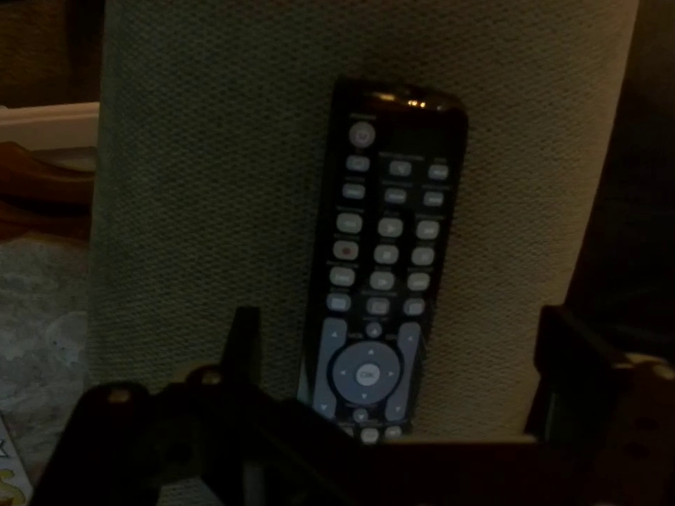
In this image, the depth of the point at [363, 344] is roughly 187 mm.
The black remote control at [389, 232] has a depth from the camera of 179 mm.
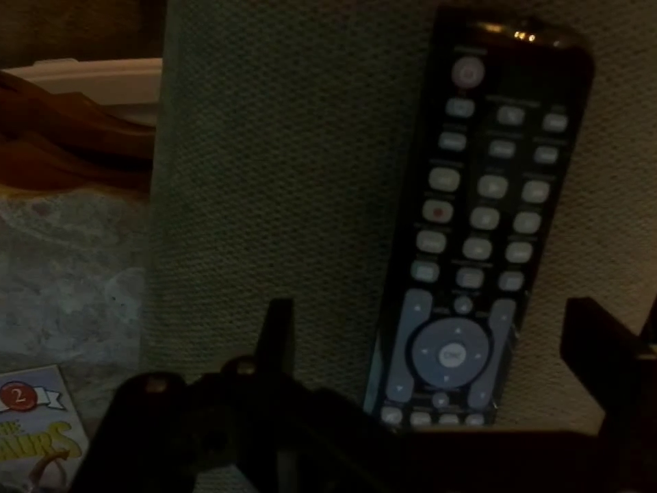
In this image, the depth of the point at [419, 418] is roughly 169 mm.
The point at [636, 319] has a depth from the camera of 216 mm.
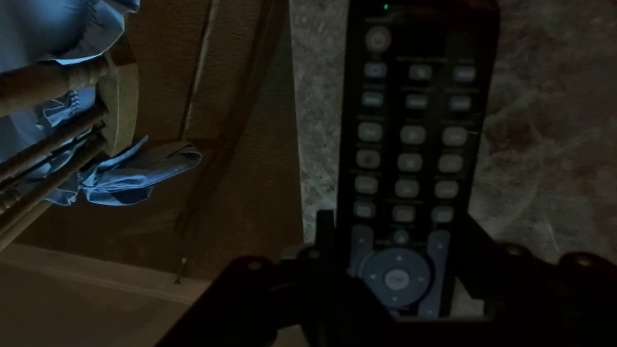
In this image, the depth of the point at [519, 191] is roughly 190 mm.
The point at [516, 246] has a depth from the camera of 125 mm.
